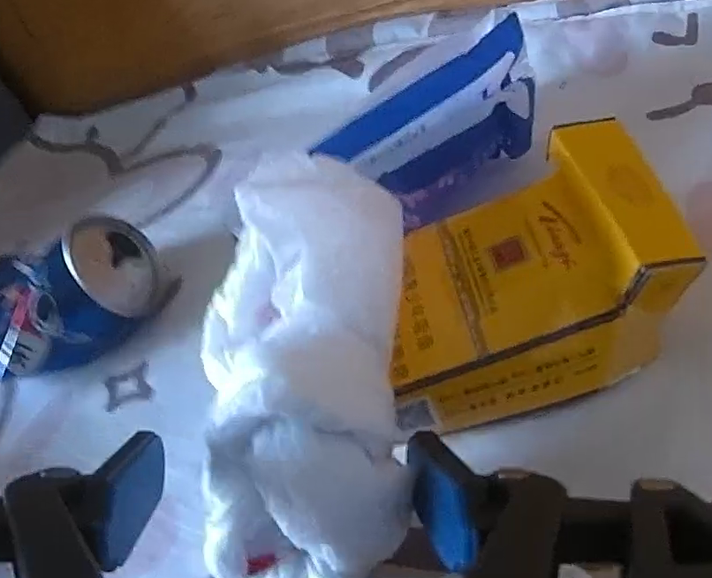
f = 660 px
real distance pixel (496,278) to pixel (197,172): 10.8 inches
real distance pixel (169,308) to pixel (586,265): 7.9 inches
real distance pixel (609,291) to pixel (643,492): 3.0 inches
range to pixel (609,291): 6.1 inches
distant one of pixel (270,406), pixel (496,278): pixel (496,278)
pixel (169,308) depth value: 11.8 inches
